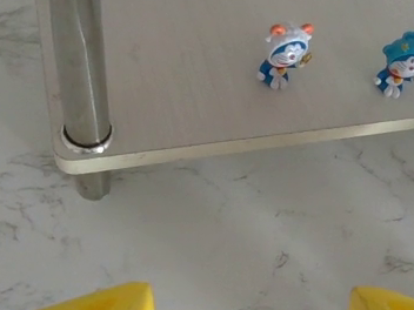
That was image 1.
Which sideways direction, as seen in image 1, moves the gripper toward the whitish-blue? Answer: right
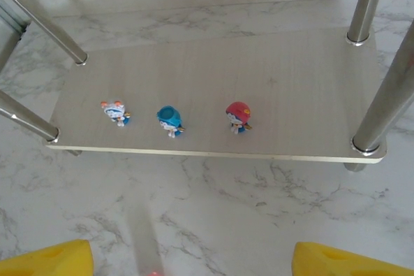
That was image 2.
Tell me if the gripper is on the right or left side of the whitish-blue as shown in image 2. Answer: right
